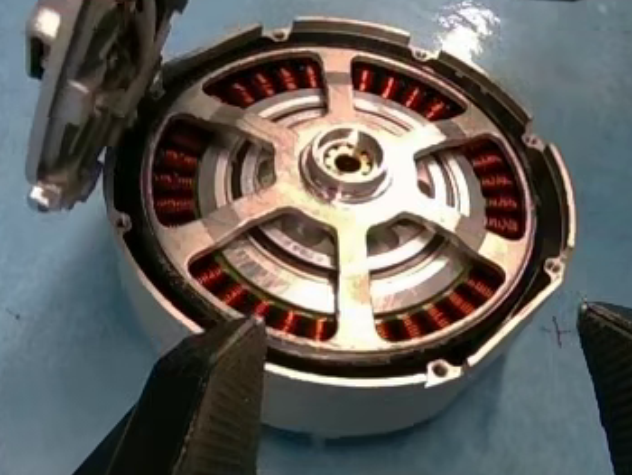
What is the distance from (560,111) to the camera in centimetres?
20.2

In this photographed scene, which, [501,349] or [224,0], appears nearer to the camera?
[501,349]

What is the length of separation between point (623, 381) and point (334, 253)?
0.194ft

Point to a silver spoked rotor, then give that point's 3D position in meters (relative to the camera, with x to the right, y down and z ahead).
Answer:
(347,224), at (0.006, -0.002, 0.134)

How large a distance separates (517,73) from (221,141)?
0.346ft

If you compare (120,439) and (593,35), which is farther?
(593,35)

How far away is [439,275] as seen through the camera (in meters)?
0.134

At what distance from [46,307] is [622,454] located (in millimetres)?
115

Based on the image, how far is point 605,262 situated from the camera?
17.5 cm

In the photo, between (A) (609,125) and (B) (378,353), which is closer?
(B) (378,353)

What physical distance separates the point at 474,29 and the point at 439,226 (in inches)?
4.10

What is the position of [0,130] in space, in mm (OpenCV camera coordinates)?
(-76, -26, 177)

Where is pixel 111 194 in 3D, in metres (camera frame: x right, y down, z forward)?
(-0.037, -0.008, 0.131)

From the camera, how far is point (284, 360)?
12.0 cm

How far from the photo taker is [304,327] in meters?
0.125

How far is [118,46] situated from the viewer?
0.369 ft

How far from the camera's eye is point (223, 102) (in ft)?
0.490

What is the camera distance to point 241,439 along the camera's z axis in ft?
0.308
